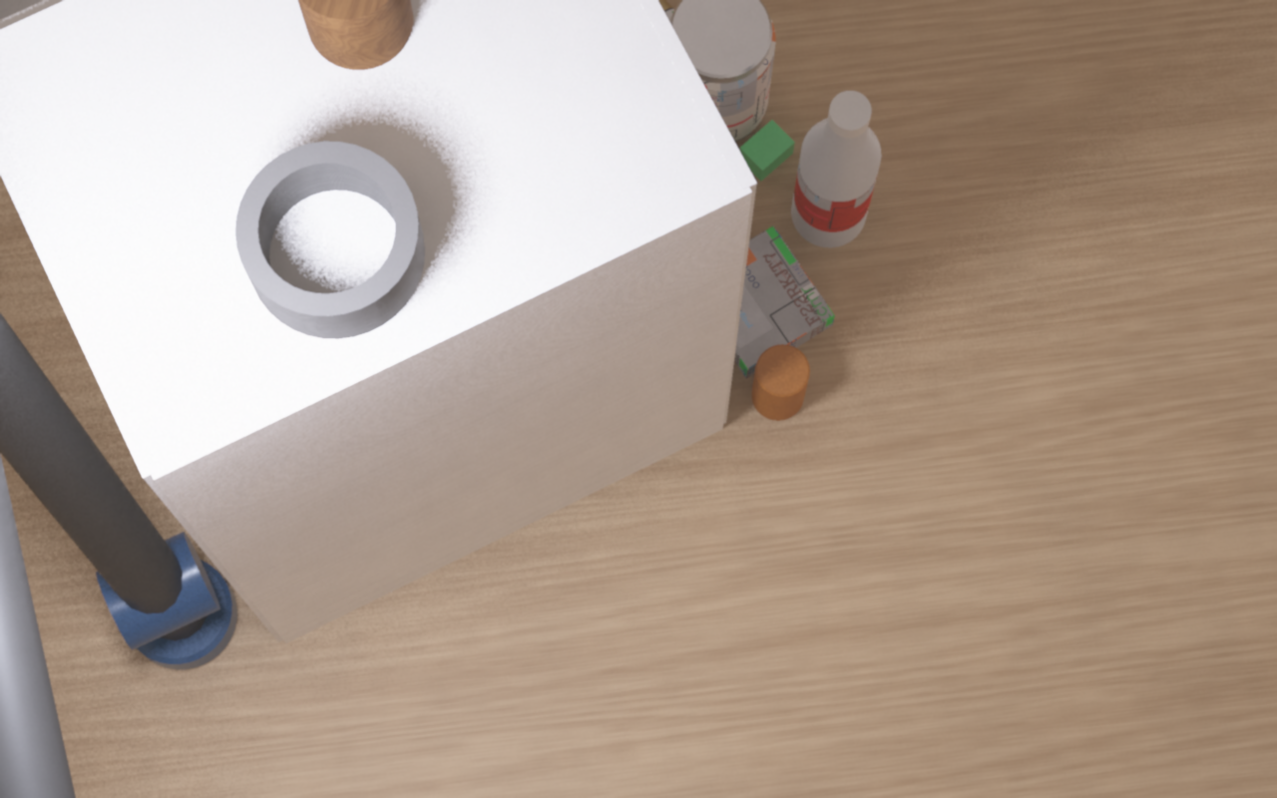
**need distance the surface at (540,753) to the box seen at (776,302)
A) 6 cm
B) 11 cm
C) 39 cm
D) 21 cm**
C

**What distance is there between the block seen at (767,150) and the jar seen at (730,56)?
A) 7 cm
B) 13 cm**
B

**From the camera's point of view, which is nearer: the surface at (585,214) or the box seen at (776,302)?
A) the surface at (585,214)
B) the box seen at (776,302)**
A

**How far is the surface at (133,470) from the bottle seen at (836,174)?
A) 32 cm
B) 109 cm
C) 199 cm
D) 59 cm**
D

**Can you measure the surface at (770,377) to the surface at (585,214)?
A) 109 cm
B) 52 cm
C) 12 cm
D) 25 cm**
B

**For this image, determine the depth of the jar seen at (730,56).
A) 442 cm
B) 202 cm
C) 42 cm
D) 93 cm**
B

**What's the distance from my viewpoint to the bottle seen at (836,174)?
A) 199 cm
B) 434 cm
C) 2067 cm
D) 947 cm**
A

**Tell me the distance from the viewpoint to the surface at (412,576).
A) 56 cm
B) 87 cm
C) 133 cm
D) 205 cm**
D

